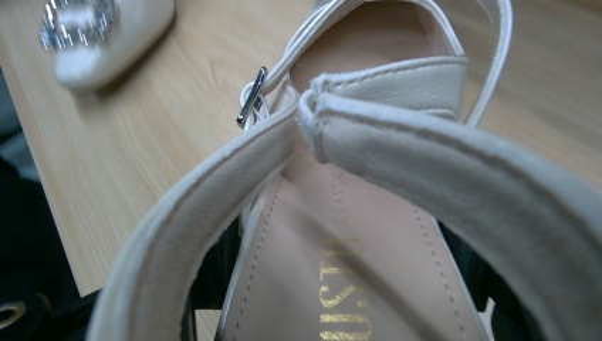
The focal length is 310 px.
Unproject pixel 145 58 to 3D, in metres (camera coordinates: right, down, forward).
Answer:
(-0.114, -0.083, 0.227)

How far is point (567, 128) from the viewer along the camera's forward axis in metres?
0.141

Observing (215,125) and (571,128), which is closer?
(571,128)

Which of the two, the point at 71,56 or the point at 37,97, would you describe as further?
the point at 37,97

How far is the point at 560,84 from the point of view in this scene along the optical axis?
15.3cm

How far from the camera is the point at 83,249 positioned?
159mm

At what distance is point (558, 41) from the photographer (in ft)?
0.544

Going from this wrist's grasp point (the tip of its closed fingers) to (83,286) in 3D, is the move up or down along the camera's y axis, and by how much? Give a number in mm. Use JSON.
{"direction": "down", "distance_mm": 47}

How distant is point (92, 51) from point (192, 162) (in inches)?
3.91

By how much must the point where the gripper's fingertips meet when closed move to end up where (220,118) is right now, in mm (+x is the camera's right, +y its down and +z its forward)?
(-56, -40, 73)

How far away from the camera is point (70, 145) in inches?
7.78

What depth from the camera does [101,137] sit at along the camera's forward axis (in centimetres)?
19.6

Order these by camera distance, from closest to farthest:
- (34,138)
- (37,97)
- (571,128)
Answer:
(571,128)
(34,138)
(37,97)

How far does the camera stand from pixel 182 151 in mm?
178

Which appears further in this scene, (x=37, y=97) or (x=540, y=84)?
(x=37, y=97)

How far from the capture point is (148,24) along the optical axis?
0.214m

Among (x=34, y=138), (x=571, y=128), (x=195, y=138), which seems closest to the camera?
(x=571, y=128)

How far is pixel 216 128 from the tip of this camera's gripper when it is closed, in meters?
0.097

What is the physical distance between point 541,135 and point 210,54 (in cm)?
20.1

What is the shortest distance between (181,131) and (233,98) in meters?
0.038

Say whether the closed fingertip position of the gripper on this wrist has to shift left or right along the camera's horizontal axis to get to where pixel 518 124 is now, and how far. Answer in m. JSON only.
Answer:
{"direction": "right", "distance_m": 0.096}

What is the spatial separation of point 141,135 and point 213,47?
0.265ft

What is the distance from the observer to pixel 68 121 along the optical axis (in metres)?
0.209

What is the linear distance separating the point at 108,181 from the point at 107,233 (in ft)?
0.109

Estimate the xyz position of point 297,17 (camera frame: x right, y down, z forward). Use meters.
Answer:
(-0.002, -0.109, 0.218)

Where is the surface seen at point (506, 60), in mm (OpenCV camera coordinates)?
(111, -60, 165)

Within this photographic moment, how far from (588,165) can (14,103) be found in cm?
35.6
